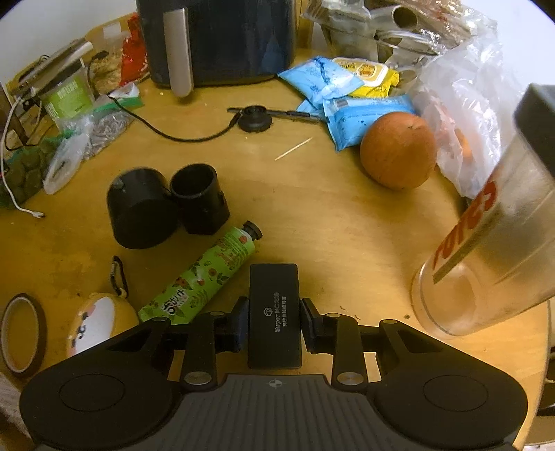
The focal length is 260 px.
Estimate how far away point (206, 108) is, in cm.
32.7
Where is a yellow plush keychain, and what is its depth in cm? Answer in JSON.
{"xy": [99, 321], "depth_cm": 13.4}
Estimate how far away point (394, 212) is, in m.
0.228
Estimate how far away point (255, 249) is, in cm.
21.0
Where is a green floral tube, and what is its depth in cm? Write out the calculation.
Pixel: (205, 278)
Edges: (191, 265), (216, 293)
Apparent size = sqrt((216 - 191)^2 + (293 - 265)^2) = 38 px
True size: about 2.7 cm
Distance = focal length * true size / apparent size = 260 * 2.7 / 38 = 18.5 cm
